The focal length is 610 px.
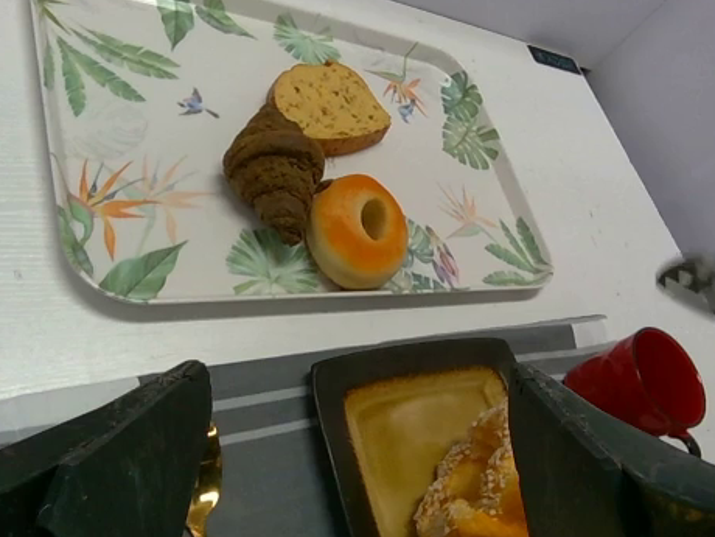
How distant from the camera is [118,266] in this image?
39.0cm

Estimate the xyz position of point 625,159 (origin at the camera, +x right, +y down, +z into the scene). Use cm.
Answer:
(38.1, -15.4, 86.1)

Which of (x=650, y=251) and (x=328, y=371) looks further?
(x=650, y=251)

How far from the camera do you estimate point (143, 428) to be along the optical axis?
0.348 feet

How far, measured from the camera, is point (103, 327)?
0.368m

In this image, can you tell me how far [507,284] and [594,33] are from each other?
528mm

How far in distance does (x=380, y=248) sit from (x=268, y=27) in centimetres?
26.0

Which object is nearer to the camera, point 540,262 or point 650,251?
point 540,262

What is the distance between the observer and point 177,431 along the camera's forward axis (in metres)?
0.124

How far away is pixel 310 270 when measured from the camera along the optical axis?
1.521 ft

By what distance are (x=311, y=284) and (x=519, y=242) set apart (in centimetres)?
26.3

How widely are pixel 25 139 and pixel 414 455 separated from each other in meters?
0.332

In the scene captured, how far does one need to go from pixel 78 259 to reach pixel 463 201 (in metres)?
0.363

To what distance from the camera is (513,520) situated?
1.070ft

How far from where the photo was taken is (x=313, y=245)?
456 millimetres

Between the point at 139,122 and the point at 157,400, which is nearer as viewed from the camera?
the point at 157,400

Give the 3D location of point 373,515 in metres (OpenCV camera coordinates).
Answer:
(0.010, 0.153, 0.369)

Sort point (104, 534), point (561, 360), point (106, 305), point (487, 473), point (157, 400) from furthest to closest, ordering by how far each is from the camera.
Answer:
point (561, 360)
point (106, 305)
point (487, 473)
point (157, 400)
point (104, 534)

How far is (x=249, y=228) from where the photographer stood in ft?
1.491

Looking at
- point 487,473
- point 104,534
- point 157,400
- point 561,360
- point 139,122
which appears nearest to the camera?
point 104,534

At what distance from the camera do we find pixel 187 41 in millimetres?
519

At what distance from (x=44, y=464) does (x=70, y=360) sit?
0.962 ft

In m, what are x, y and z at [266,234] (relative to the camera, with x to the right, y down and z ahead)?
(-0.067, -0.025, 0.460)
